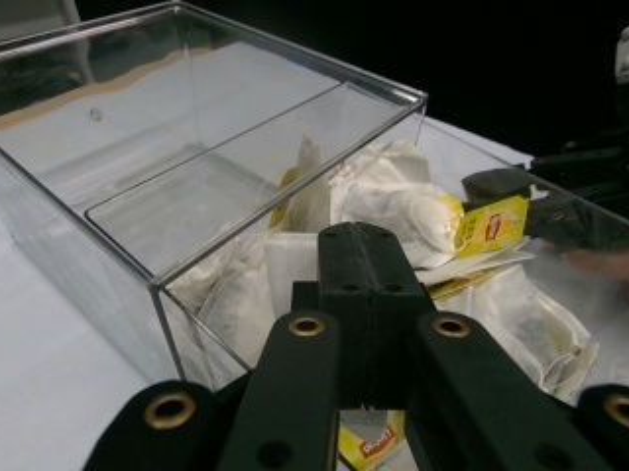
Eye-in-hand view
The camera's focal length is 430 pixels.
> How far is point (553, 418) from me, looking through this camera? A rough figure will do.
The camera is 6 cm from point (553, 418).
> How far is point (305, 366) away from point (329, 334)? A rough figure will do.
Looks like 1 cm.
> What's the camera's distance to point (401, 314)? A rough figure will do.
The camera is 9 cm from point (401, 314).
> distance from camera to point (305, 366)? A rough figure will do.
7 cm.
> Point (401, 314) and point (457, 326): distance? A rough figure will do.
Close to 1 cm.
